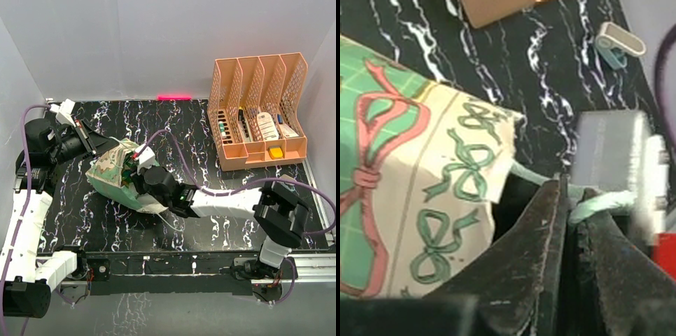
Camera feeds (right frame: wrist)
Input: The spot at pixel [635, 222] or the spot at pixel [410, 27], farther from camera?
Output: the spot at pixel [410, 27]
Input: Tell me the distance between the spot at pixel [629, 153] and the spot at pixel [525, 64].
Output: 18.9 inches
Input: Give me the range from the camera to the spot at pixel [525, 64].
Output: 26.0 inches
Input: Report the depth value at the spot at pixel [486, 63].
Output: 24.2 inches
